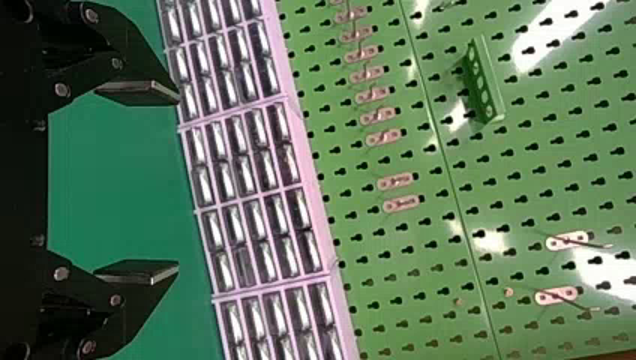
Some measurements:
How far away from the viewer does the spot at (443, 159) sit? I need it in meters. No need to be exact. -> 0.69
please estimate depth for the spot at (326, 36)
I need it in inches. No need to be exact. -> 30
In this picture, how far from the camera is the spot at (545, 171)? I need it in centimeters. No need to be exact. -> 66
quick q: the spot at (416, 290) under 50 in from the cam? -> Yes
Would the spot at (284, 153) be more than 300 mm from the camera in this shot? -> Yes
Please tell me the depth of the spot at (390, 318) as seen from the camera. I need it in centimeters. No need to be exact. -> 69
